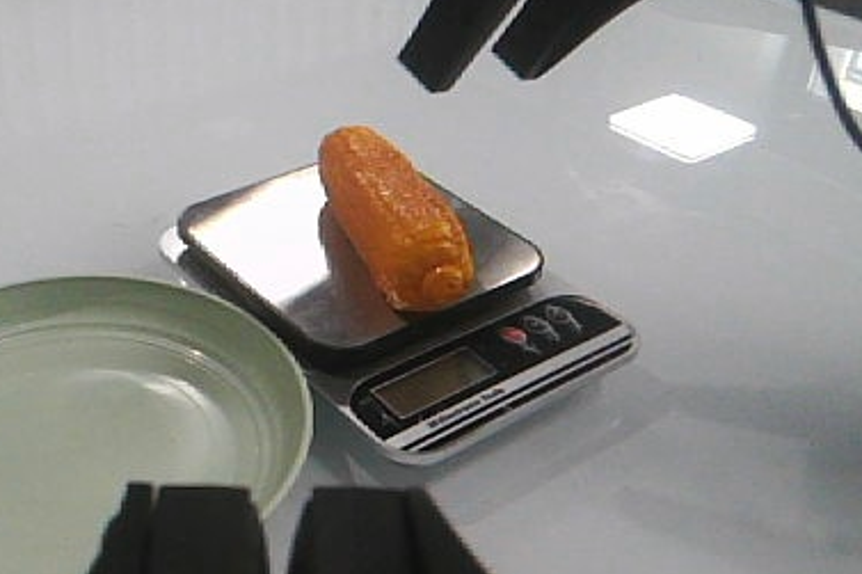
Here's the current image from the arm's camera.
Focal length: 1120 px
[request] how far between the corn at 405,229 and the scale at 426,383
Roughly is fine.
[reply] 7 centimetres
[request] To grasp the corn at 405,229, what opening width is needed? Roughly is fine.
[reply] 4 centimetres
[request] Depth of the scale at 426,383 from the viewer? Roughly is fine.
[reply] 47 centimetres
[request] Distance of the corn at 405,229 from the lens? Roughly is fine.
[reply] 47 centimetres
